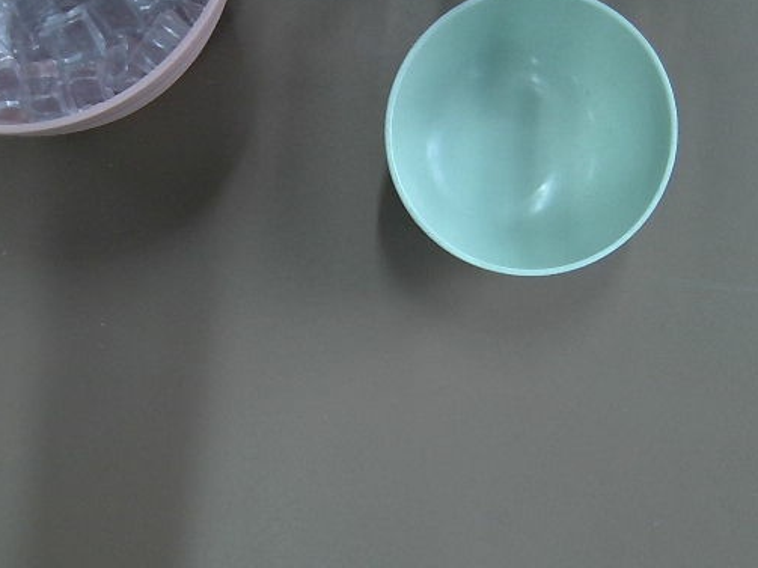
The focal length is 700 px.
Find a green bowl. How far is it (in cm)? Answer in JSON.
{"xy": [532, 113], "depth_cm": 37.7}
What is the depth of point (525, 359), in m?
0.38
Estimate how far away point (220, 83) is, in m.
0.38
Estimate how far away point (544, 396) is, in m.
0.38
